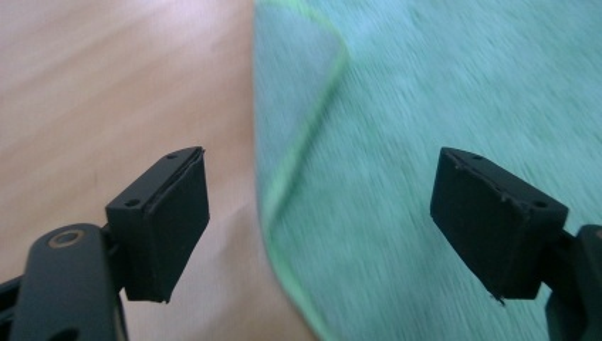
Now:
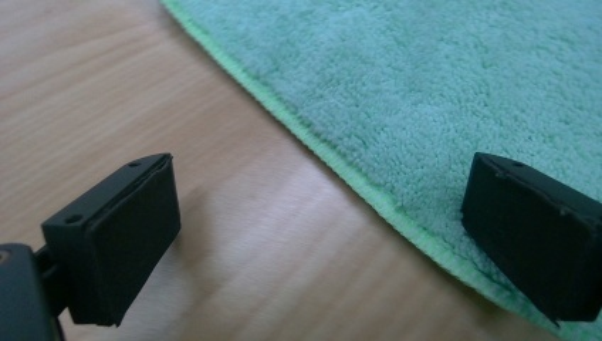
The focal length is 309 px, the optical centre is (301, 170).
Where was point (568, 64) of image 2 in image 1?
out of view
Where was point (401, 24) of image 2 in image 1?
hidden
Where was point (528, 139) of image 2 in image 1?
out of view
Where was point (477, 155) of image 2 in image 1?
on the gripper
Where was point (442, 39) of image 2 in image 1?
hidden
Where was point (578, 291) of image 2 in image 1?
on the gripper
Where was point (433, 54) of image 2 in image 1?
hidden
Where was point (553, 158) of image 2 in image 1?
out of view
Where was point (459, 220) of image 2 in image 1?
on the gripper
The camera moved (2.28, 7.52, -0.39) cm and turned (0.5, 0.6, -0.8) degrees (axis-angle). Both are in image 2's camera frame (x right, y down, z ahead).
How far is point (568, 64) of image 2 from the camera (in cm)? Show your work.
Match in image 1: out of view, so can't triangulate
Estimated depth ~ 11.1 cm
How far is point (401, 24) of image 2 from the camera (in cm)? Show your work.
Match in image 1: hidden, so can't triangulate
Estimated depth ~ 12.1 cm
